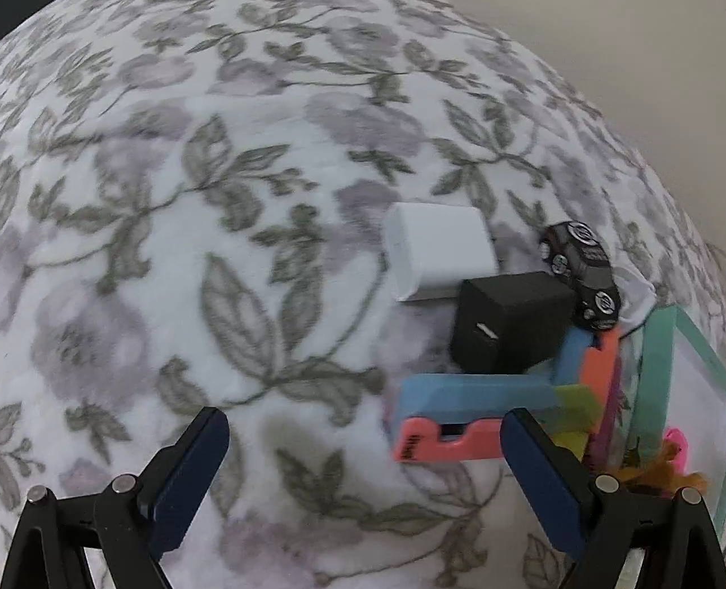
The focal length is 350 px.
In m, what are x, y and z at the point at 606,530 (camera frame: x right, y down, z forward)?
(0.050, 0.047, 0.045)

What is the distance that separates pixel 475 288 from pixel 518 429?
5.8 cm

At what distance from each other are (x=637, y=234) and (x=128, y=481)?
35.7 centimetres

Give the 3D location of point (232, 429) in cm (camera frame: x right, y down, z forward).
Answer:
(-5.2, 5.3, 12.4)

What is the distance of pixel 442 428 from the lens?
11.6 centimetres

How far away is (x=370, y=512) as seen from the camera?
12.5 centimetres

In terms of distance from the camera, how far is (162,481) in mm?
66

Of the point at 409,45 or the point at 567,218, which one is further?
the point at 409,45

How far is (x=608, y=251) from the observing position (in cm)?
20.9

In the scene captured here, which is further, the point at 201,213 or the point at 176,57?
the point at 176,57

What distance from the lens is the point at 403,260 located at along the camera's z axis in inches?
5.75

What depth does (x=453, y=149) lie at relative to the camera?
0.648 feet

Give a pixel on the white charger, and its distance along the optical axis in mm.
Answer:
(438, 252), 141 mm

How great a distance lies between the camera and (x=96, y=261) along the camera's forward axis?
0.129 metres

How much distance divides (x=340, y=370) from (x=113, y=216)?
136 mm

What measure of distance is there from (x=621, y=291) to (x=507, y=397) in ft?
0.540

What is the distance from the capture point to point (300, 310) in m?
0.146

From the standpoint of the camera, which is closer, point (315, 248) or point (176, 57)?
point (315, 248)
